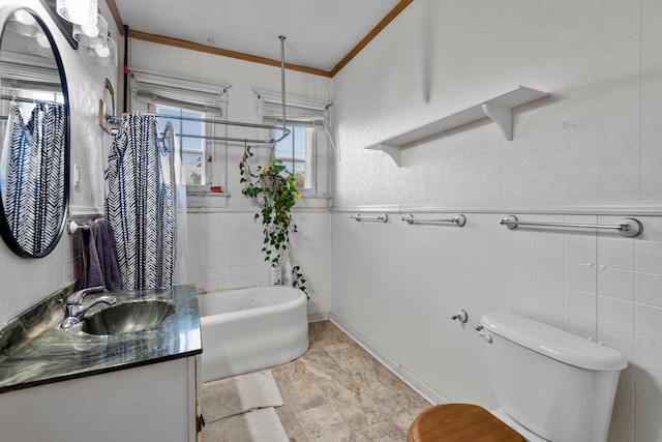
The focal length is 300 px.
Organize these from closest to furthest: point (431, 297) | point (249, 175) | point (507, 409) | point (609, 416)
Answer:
point (609, 416), point (507, 409), point (431, 297), point (249, 175)

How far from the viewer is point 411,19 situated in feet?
6.66

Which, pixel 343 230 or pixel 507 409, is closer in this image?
pixel 507 409

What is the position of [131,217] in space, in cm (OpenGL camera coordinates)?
(-120, 2, -183)

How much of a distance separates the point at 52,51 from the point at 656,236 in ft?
7.26

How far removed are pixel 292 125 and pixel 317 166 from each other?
0.48 metres

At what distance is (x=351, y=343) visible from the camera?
2.70m

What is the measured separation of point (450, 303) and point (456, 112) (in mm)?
1027

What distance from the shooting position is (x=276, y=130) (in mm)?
3018

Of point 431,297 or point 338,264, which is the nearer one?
point 431,297

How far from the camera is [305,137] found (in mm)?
3213

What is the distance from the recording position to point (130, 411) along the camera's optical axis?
86 cm

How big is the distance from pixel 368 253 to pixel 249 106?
1777mm

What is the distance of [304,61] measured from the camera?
2.98m

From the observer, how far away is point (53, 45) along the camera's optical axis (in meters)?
1.18

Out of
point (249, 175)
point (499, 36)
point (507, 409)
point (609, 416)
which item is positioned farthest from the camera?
point (249, 175)

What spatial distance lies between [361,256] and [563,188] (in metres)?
1.64

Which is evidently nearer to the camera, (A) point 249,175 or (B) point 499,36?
(B) point 499,36

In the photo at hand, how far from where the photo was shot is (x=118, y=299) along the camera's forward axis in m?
1.44

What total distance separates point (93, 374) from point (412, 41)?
7.64 ft

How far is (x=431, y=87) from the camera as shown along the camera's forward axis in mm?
1855

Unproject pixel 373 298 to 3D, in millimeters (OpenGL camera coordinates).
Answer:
(349, -631, -2465)

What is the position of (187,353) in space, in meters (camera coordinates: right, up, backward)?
(-0.43, -0.40, -0.91)
